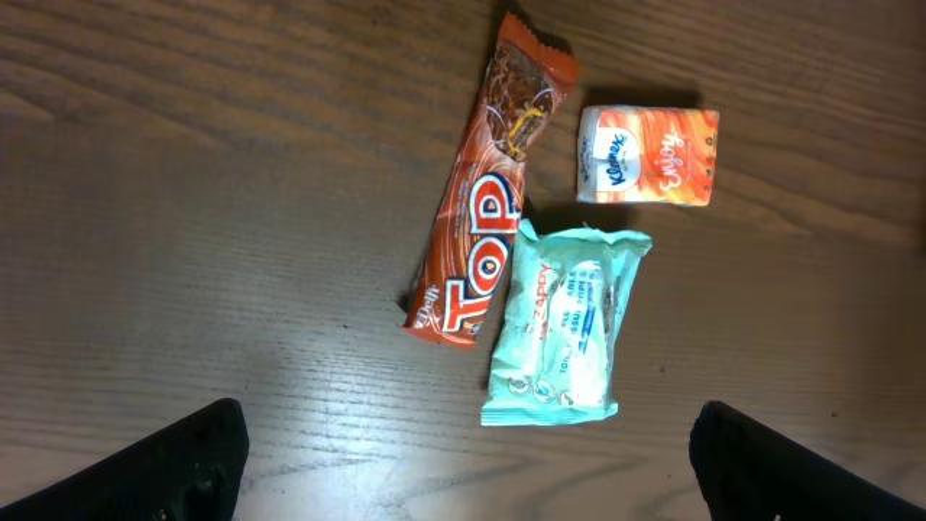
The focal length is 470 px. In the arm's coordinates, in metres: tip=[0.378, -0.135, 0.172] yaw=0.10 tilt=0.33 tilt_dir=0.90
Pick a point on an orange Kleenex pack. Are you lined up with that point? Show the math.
Orange Kleenex pack: pixel (647, 146)
Where the gripper would land: (389, 252)
Error right in the image: about 0.132 m
Error up in the image: about 0.060 m
Image right, in the arm's axes = (cos(yaw), sin(yaw)) = (cos(0.10), sin(0.10)) = (0.995, 0.100)
Image up, in the arm's axes = (-sin(yaw), cos(yaw)) = (-0.100, 0.995)
Move = error right * image right + error up * image up = 0.132 * (0.995, 0.100) + 0.060 * (-0.100, 0.995) = (0.125, 0.073) m
New position = tip + move = (0.378, -0.135) + (0.125, 0.073) = (0.503, -0.062) m
Distance to move = sqrt(0.125^2 + 0.073^2) = 0.145 m
Lined up (within 0.02 m)? 0.145 >= 0.02, so no
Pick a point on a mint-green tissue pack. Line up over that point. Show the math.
Mint-green tissue pack: pixel (573, 267)
Where the gripper would land: (389, 252)
Error right in the image: about 0.095 m
Error up in the image: about -0.005 m
Image right, in the arm's axes = (cos(yaw), sin(yaw)) = (cos(0.10), sin(0.10)) = (0.995, 0.100)
Image up, in the arm's axes = (-sin(yaw), cos(yaw)) = (-0.100, 0.995)
Move = error right * image right + error up * image up = 0.095 * (0.995, 0.100) + (-0.005) * (-0.100, 0.995) = (0.095, 0.005) m
New position = tip + move = (0.378, -0.135) + (0.095, 0.005) = (0.473, -0.130) m
Distance to move = sqrt(0.095^2 + 0.005^2) = 0.095 m
Already lined up (within 0.02 m)? 0.095 >= 0.02, so no
